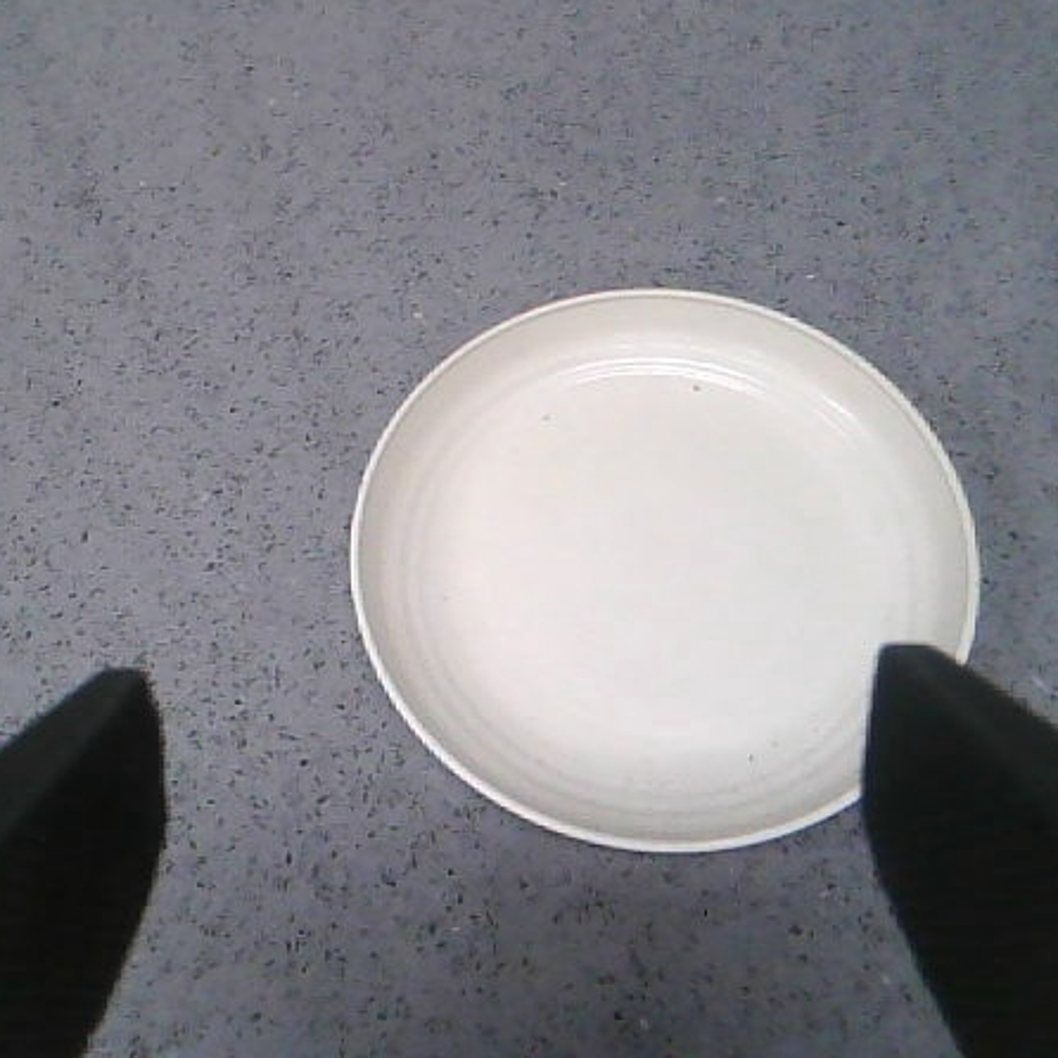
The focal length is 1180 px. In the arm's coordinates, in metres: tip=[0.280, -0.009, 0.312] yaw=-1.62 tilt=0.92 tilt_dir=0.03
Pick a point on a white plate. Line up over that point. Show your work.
White plate: pixel (651, 518)
Where the gripper would land: (566, 999)
Offset right in the image ≈ 0.033 m
Offset up in the image ≈ 0.147 m
Image right, in the arm's axes = (cos(yaw), sin(yaw)) = (cos(-1.62), sin(-1.62)) = (-0.049, -0.999)
Image up, in the arm's axes = (-sin(yaw), cos(yaw)) = (0.999, -0.049)
Move = offset right · image right + offset up · image up = 0.033 · (-0.049, -0.999) + 0.147 · (0.999, -0.049) = (0.145, -0.040) m
Goal = tip + move = (0.280, -0.009) + (0.145, -0.040) = (0.425, -0.049) m
Length of the move = √(0.145² + (-0.040)²) = 0.150 m
Lined up before the move (within 0.02 m)? 0.150 ≥ 0.02, so no
